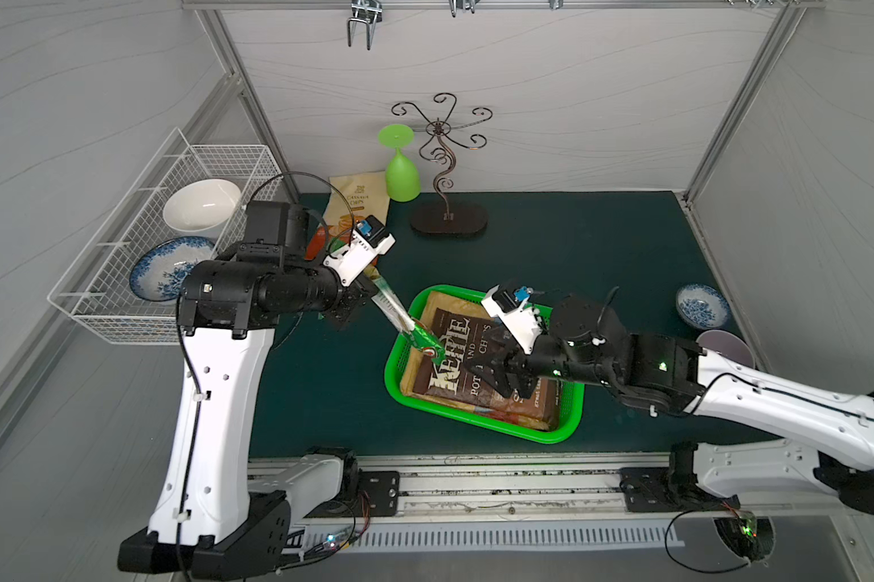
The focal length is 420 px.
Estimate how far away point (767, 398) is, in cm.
43.8
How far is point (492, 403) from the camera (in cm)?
77.0
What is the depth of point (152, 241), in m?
0.681
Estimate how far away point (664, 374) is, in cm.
46.1
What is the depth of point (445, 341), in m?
0.821
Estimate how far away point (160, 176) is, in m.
0.712
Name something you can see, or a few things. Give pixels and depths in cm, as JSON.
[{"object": "dark metal ornament stand", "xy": [446, 218], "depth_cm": 116.7}, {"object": "aluminium base rail", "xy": [573, 503], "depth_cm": 74.2}]
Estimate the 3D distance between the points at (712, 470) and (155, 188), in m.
0.979
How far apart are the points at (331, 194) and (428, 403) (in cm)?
70.8
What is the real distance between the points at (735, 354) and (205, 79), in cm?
126.2
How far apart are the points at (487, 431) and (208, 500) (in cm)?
47.7
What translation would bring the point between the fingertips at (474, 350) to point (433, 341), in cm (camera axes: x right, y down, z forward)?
-6.1, -1.4, -0.1
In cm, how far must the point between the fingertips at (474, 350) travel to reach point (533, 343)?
11.1
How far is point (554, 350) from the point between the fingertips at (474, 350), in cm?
14.0
